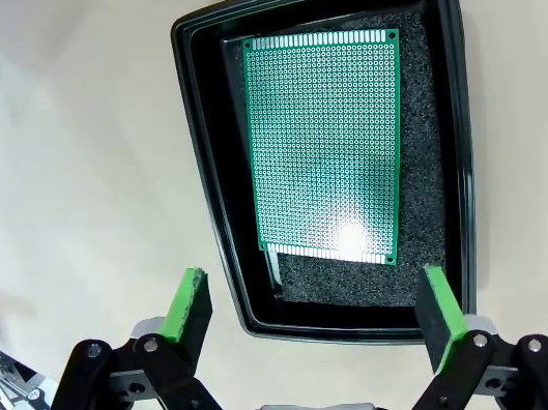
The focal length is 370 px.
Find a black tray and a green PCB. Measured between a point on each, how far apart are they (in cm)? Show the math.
Black tray: at (205, 36), depth ≈ 18.4 cm
Green PCB: at (323, 104), depth ≈ 18.4 cm
Offset across the image ≈ 7.2 cm
Depth offset = 18.4 − 18.4 = 0.0 cm
Straight-line distance = √(offset across the image² + depth offset²) = √(7.2² + 0.0²) = 7.2 cm
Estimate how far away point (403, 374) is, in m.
0.228
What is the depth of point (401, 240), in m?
0.190
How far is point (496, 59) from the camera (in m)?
0.162
